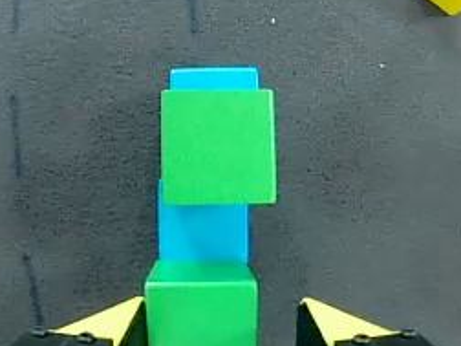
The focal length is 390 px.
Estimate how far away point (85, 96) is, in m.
0.16
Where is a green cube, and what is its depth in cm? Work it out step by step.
Location: (214, 132)
Edges: (161, 147), (275, 147)
Apparent size = 275 - 161 = 114 px
Actual size ~ 3.0 cm
Depth = focal length * actual size / apparent size = 390 * 3.0 / 114 = 10.3 cm
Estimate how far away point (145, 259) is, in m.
0.15
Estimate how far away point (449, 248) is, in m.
0.16
